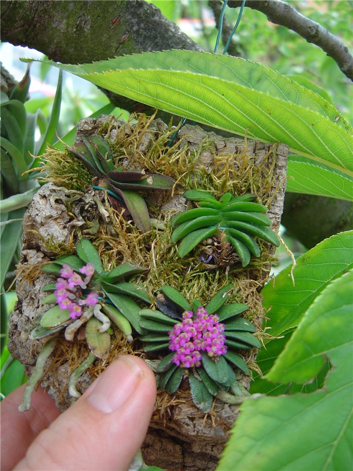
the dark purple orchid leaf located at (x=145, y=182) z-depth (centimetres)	15.6
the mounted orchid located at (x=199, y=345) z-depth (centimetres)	13.9
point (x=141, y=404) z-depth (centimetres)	13.1
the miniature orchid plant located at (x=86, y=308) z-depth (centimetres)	14.3
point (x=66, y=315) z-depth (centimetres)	14.0
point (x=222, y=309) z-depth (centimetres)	14.7
